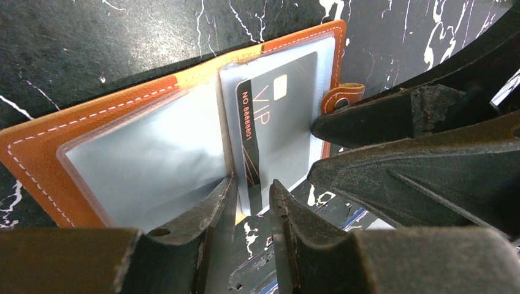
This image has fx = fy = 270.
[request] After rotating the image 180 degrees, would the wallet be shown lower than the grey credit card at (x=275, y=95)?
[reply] No.
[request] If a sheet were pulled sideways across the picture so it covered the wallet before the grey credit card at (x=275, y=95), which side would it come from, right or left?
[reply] Left.
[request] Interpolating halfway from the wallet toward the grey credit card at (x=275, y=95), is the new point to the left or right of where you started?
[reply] Right.
